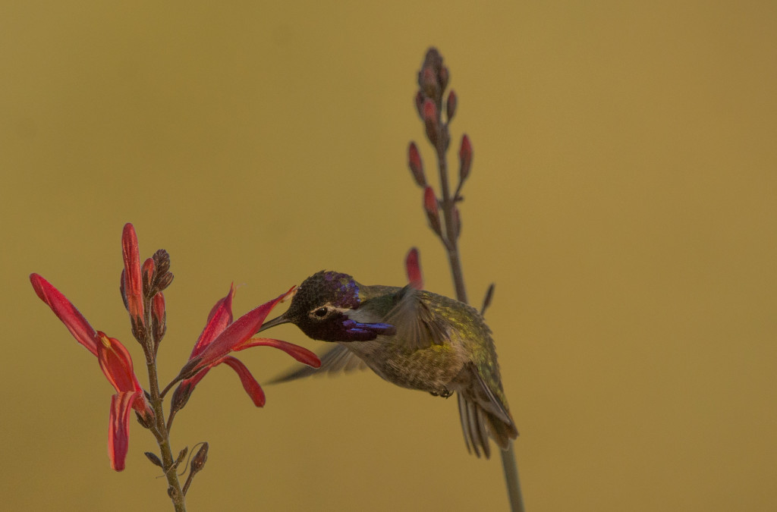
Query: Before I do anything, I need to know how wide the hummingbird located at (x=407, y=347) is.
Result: ~28 mm
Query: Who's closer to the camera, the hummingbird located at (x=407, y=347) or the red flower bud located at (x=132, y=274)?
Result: the red flower bud
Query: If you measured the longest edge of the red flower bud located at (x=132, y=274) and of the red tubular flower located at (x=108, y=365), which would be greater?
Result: the red tubular flower
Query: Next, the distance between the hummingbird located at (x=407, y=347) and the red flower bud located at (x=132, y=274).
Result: ~94 mm
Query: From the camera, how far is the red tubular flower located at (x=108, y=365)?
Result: ~253 mm
